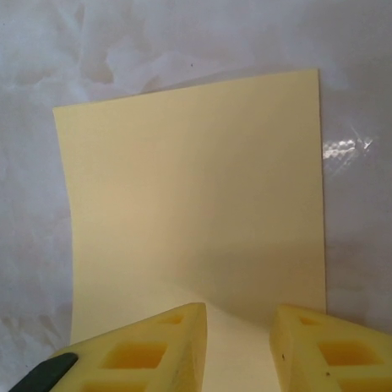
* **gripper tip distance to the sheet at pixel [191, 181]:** 0.042 m.
